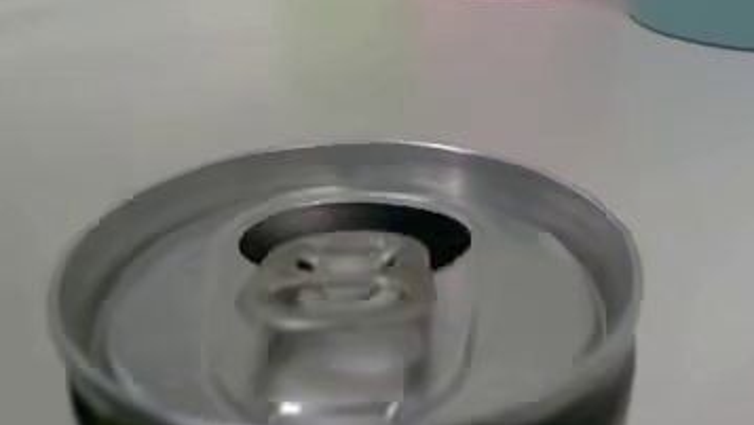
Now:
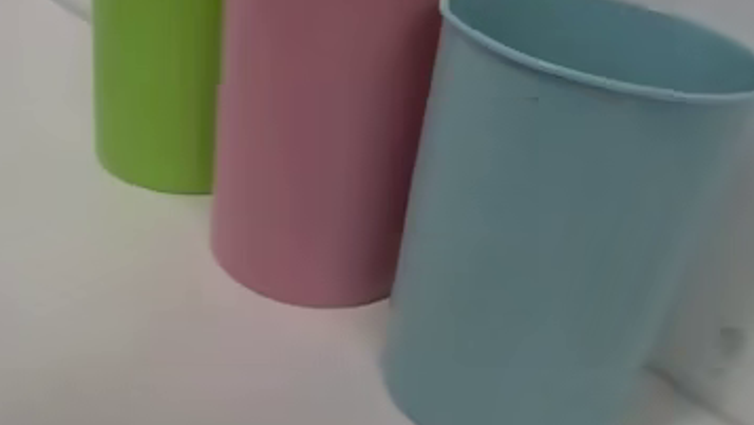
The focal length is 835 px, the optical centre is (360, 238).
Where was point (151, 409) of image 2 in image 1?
[404, 70]
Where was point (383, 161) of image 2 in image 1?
out of view
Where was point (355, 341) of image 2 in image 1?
[601, 7]
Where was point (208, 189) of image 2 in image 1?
out of view
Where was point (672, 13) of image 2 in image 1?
out of view
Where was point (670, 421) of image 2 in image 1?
out of view
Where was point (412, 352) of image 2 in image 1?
out of view
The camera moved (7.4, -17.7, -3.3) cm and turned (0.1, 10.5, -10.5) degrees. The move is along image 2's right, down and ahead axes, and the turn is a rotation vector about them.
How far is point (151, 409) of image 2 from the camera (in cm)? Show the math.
Match in image 1: (404, 70)
Lens distortion: small
With the camera's turn undone = (404, 70) rotated by (-0.1, -10.5, 10.5) degrees = (281, 68)
Parallax in y = 68 - 409 = -341 px
Pixels from centre = 68 - 238 = -170 px
Depth = (focal length * move down - pixels from centre * move ahead) / parallax = (835 * (-17.7) - (-170) * (-3.3)) / (-341) = (-14779.5 - 561) / (-341) = -15340.5 / (-341) = 45.0 cm
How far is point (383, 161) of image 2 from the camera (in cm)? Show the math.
Match in image 1: out of view, so can't triangulate
Depth ~ 49.7 cm
